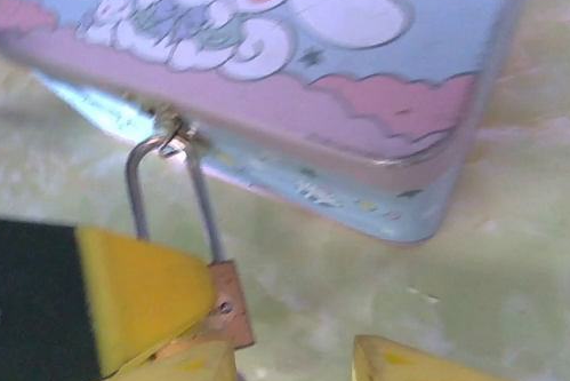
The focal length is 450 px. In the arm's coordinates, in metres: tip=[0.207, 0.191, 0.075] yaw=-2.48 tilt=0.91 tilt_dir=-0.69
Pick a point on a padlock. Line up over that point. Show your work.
Padlock: pixel (230, 322)
Where the gripper would land: (348, 372)
Error right in the image ≈ -0.027 m
Error up in the image ≈ 0.013 m
Image right, in the arm's axes = (cos(yaw), sin(yaw)) = (cos(-2.48), sin(-2.48)) = (-0.789, -0.614)
Image up, in the arm's axes = (-sin(yaw), cos(yaw)) = (0.614, -0.789)
Move = error right * image right + error up * image up = -0.027 * (-0.789, -0.614) + 0.013 * (0.614, -0.789) = (0.029, 0.006) m
Goal = tip + move = (0.207, 0.191) + (0.029, 0.006) = (0.236, 0.197) m
Length of the move = sqrt(0.029^2 + 0.006^2) = 0.030 m
Lined up before moving (within 0.02 m)? 0.030 >= 0.02, so no
